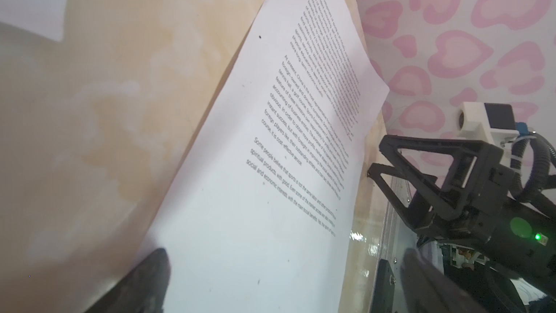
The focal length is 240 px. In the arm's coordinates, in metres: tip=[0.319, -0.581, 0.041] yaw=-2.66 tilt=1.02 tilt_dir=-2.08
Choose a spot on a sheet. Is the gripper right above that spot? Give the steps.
Sheet: at (253, 224)
Spot straight below the gripper: (216, 239)
Gap right in the image ~ 0.025 m
Gap up in the image ~ -0.001 m
Image right, in the arm's axes = (cos(yaw), sin(yaw)) = (cos(-2.66), sin(-2.66)) = (-0.886, -0.463)
Image up, in the arm's axes = (-sin(yaw), cos(yaw)) = (0.463, -0.886)
Move = gap right * image right + gap up * image up = 0.025 * (-0.886, -0.463) + (-0.001) * (0.463, -0.886) = (-0.023, -0.011) m
Goal = tip + move = (0.319, -0.581) + (-0.023, -0.011) = (0.296, -0.592) m
Length of the move = sqrt((-0.023)**2 + (-0.011)**2) = 0.025 m
Lined up (within 0.02 m)? 0.025 >= 0.02, so no
